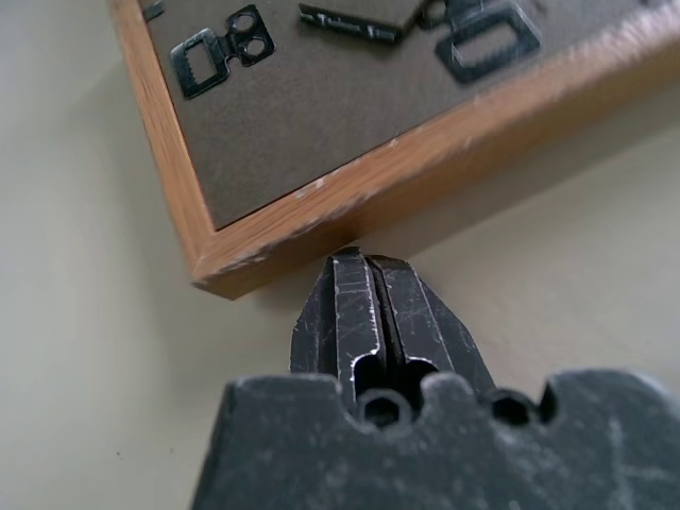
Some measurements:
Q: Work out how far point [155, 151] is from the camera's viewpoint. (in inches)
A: 4 inches
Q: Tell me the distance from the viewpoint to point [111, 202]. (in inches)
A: 6 inches
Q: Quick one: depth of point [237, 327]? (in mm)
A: 115 millimeters
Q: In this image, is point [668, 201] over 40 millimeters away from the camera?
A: yes
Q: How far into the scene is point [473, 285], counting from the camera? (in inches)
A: 4 inches
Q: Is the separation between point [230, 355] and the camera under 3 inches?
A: no
